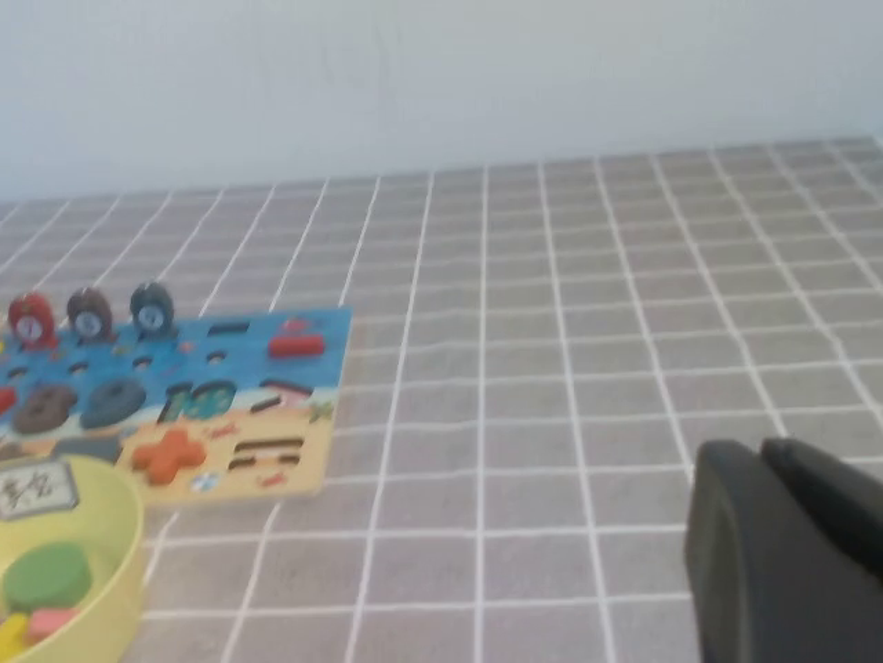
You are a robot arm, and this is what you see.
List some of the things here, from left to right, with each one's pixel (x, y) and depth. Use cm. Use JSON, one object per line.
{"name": "white card", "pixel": [26, 489], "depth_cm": 36.7}
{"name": "toy clock", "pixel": [31, 318], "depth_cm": 52.7}
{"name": "pink block", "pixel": [43, 623], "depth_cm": 31.8}
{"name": "green round block", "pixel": [53, 575], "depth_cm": 34.8}
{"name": "toy clock", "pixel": [88, 311], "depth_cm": 51.9}
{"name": "yellow bowl", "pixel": [106, 522], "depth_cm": 36.2}
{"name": "toy clock", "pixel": [151, 305], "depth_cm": 51.5}
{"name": "orange cross piece", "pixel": [162, 462], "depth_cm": 40.9}
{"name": "colorful busy board", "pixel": [221, 408], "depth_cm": 45.5}
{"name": "red toy block", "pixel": [302, 344], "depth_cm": 49.3}

